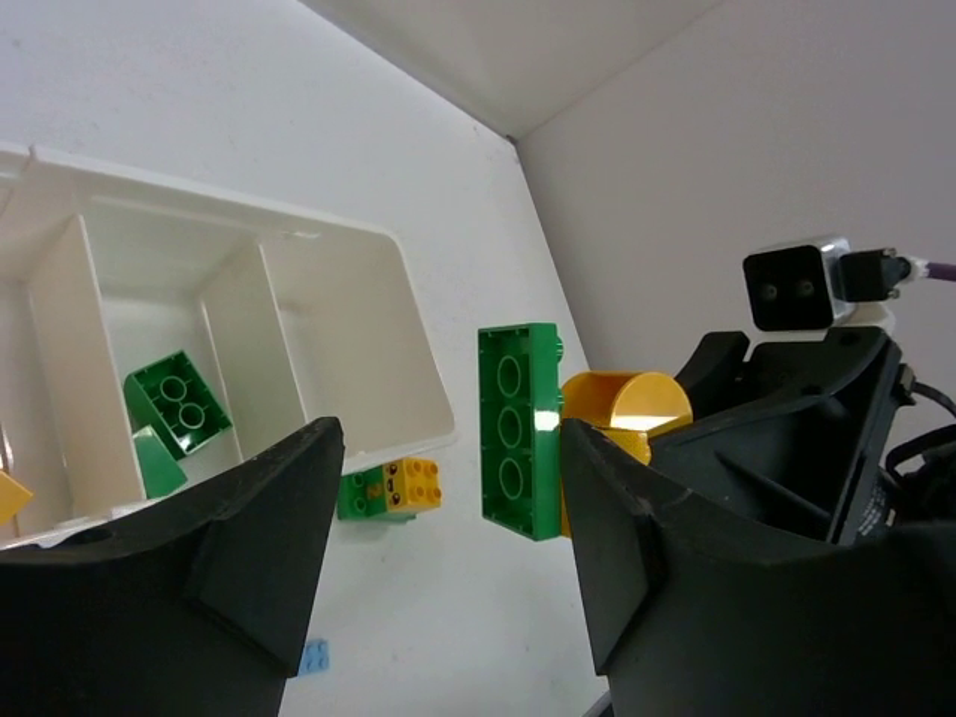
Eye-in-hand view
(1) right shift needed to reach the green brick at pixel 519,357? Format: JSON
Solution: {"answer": true}
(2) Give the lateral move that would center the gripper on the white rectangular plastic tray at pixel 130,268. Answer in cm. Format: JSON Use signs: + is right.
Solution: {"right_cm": -17.1}
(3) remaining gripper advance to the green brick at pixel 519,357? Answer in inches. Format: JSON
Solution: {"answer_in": 1.3}
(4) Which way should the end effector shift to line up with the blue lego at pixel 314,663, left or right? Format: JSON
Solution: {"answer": "left"}
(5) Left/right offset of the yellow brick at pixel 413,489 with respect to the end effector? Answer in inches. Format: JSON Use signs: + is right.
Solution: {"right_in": -1.4}
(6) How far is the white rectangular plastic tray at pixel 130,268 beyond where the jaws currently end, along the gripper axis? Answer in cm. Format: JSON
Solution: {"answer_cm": 14.2}
